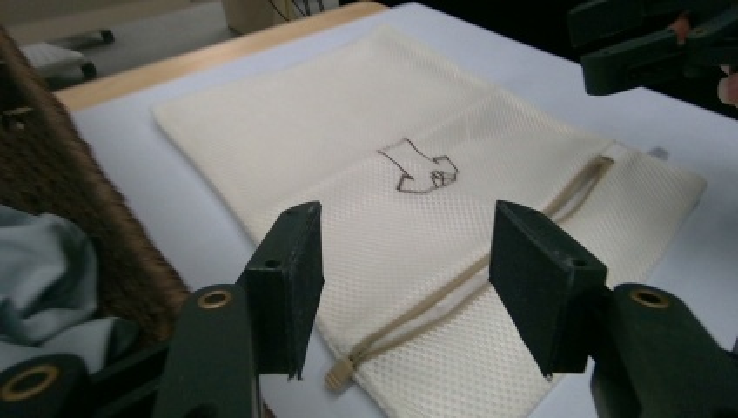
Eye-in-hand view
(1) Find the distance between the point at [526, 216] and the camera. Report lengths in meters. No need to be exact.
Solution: roughly 0.09 meters
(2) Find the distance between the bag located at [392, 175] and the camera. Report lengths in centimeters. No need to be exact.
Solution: roughly 29 centimeters
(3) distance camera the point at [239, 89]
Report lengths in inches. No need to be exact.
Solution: roughly 15 inches
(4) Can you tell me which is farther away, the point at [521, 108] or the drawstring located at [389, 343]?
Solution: the point at [521, 108]
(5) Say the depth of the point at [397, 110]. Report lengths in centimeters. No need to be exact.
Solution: roughly 36 centimeters
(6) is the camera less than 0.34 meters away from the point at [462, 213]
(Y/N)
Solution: Y
